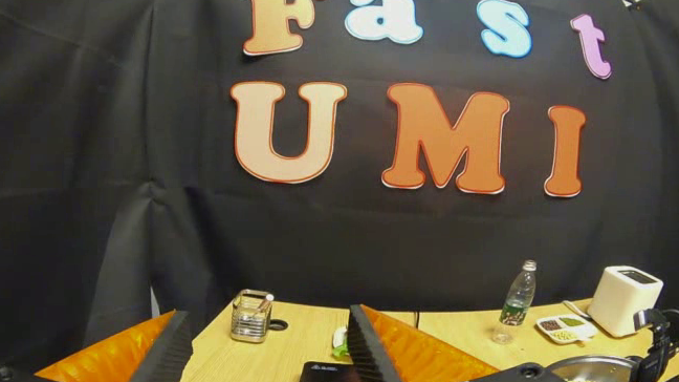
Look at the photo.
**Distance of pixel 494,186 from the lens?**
Measured from the camera, pixel 494,186 is 33.0 inches away.

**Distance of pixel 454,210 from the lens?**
Measured from the camera, pixel 454,210 is 33.2 inches away.

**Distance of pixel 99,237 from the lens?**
Measured from the camera, pixel 99,237 is 23.5 inches away.

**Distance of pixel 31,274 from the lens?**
Measured from the camera, pixel 31,274 is 15.6 inches away.

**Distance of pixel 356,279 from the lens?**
Measured from the camera, pixel 356,279 is 33.9 inches away.

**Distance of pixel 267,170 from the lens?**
Measured from the camera, pixel 267,170 is 33.2 inches away.

